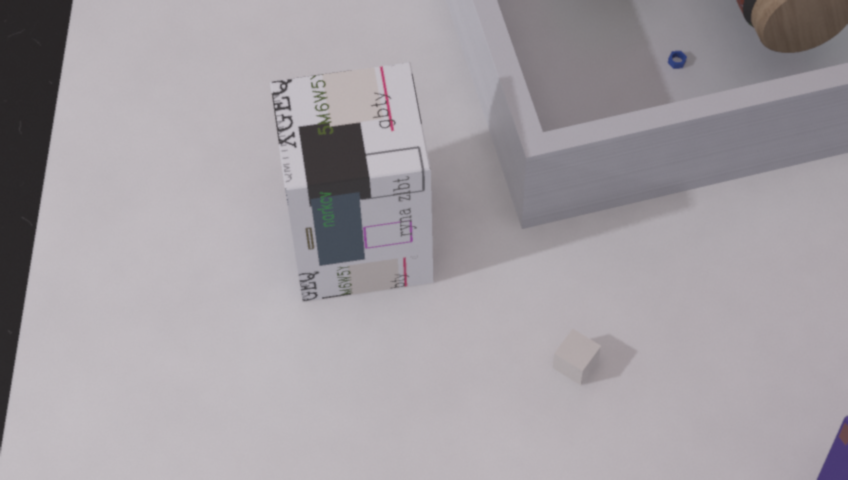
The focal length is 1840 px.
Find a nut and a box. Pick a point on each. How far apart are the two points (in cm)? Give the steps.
Nut: at (677, 55), depth ~ 107.6 cm
Box: at (355, 180), depth ~ 90.5 cm
Difference in the image plane ~ 19.8 cm
Depth difference = 107.6 - 90.5 = 17.1 cm
Distance = sqrt(difference in the image plane**2 + depth difference**2) = sqrt(19.8**2 + 17.1**2) = 26.2 cm
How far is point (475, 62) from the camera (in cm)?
105.1
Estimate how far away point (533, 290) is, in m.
1.007
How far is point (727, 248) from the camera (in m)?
1.018
